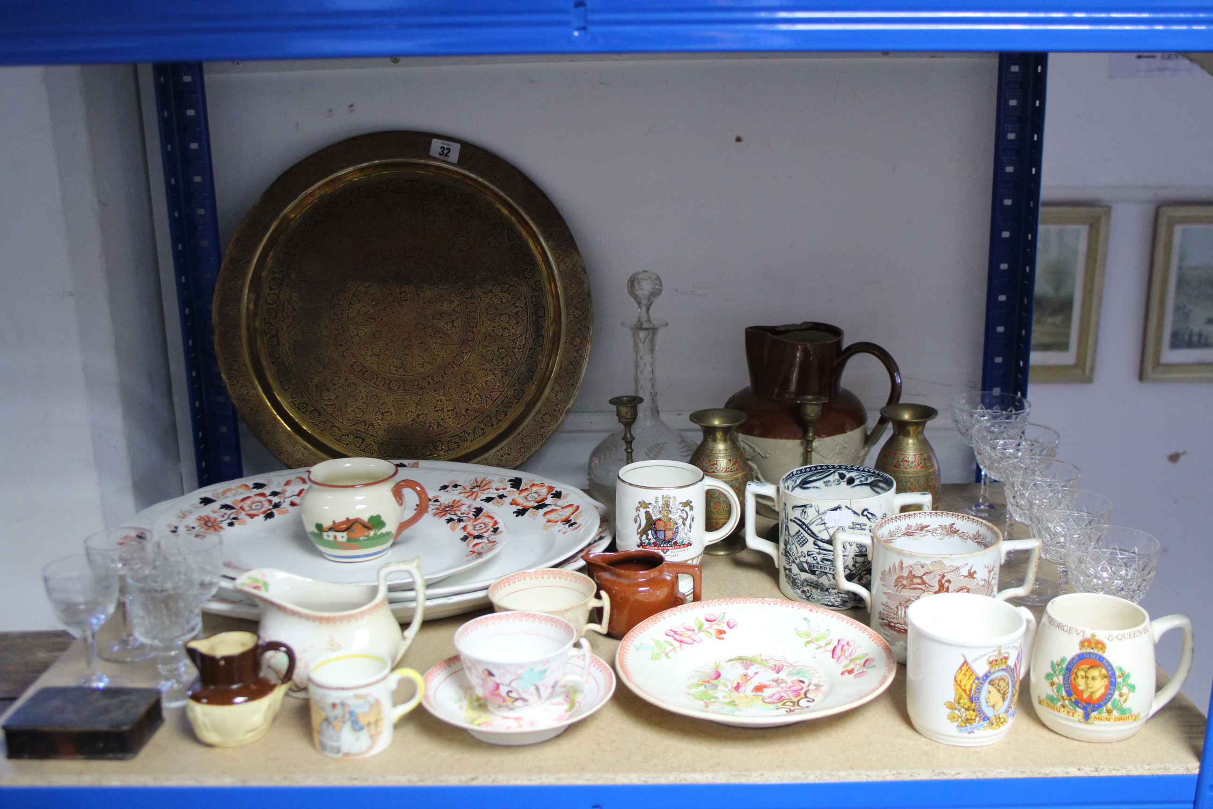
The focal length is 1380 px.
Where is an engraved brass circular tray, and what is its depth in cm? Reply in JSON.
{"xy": [400, 307], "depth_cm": 153.2}
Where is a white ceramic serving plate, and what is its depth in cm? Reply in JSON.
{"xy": [433, 537], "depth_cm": 131.3}
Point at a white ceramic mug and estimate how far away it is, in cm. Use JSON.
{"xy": [931, 565], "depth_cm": 110.6}
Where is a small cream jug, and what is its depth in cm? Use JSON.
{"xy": [330, 616], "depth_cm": 106.8}
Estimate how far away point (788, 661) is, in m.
1.131
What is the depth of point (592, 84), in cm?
149.7
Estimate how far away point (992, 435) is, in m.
1.366
